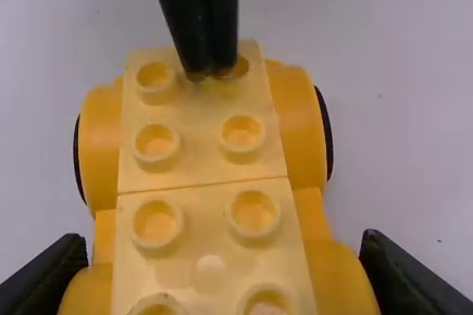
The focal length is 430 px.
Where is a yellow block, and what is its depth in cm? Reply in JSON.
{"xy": [211, 274], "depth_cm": 6.7}
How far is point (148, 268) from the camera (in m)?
0.068
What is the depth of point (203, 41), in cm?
7.5
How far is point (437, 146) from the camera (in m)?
0.125
